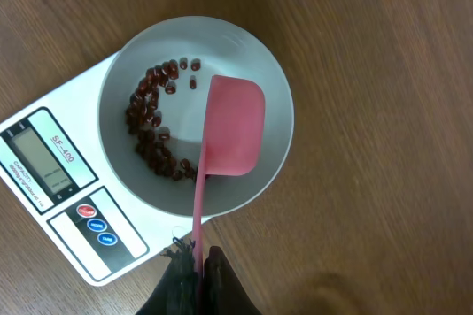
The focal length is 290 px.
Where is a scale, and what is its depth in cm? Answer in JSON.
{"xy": [106, 230], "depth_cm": 23.4}
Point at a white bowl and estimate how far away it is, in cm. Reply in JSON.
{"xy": [205, 39], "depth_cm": 18.1}
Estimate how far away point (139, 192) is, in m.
0.175
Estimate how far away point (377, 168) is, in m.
0.299
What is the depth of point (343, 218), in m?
0.298
